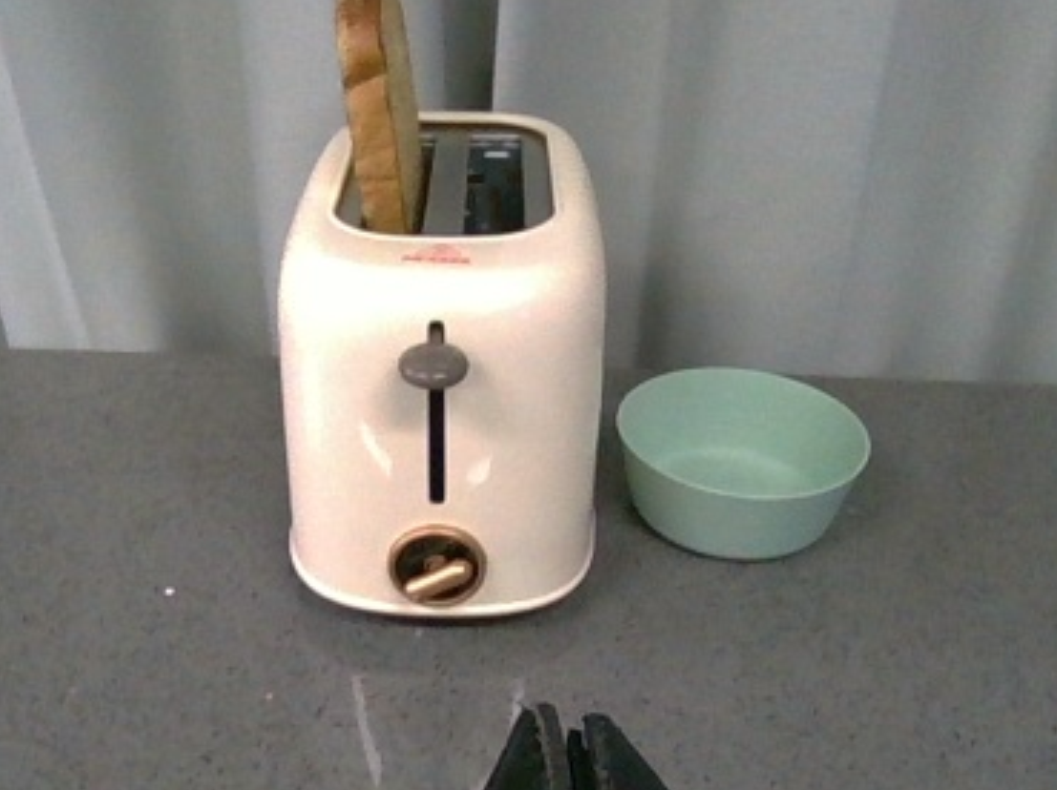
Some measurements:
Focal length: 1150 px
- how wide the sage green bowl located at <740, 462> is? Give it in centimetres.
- 11.4 centimetres
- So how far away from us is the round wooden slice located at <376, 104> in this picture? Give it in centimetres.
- 44.8 centimetres
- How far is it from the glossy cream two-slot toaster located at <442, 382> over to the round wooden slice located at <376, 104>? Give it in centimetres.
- 13.1 centimetres
